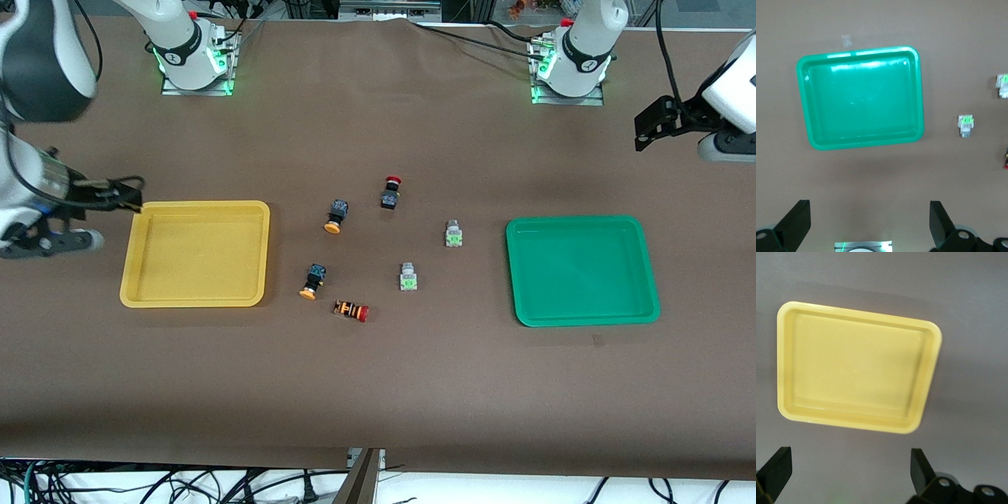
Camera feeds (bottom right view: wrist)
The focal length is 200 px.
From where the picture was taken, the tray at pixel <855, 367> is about 45.9 centimeters away.
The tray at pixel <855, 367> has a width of 33.6 centimeters.
